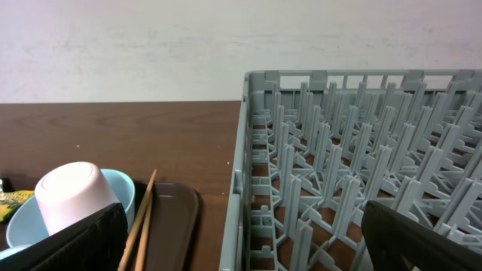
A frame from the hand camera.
**How far must I push the gripper forward so the fingertips line up with the cup located at column 74, row 193 (millimeters)?**
112 mm

**How far apart sideways are the gripper tips and the cup located at column 74, row 193, and in what direction (millimeters)?**
156 mm to the left

